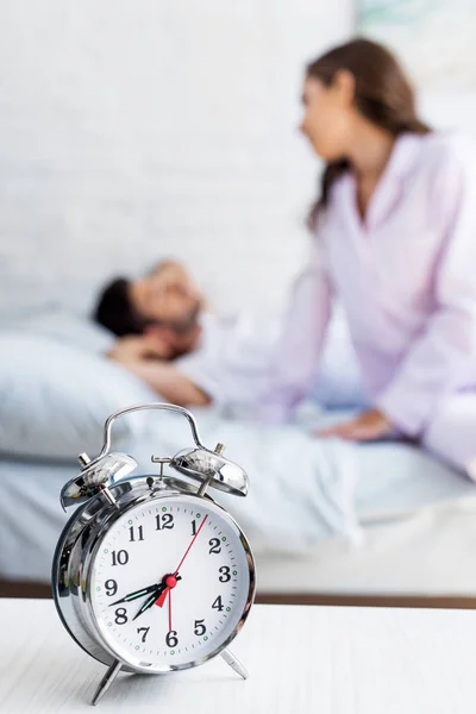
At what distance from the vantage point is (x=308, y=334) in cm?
179

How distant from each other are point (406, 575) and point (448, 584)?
8 cm

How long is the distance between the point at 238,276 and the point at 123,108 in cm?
42

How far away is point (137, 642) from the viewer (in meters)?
0.63

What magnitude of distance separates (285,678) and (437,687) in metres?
0.11

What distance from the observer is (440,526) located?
5.27 ft

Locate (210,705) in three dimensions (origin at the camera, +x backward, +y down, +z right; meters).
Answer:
(-0.59, 0.23, -0.02)

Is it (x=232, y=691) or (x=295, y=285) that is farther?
(x=295, y=285)

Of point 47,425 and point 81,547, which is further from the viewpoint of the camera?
point 47,425

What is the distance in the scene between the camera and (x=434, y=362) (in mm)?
1675

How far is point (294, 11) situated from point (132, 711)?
1538mm

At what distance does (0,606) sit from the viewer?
2.60ft

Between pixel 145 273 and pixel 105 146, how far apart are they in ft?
0.89

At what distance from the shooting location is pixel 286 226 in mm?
1841

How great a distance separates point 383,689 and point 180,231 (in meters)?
1.34

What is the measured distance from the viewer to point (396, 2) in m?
1.77

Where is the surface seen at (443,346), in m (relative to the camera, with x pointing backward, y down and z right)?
(-1.67, -0.02, 0.39)

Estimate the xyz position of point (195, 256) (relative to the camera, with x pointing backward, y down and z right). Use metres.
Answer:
(-1.85, -0.21, -0.09)

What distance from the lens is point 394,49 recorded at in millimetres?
1769

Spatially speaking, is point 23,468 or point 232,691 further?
point 23,468

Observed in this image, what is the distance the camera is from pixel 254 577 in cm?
65
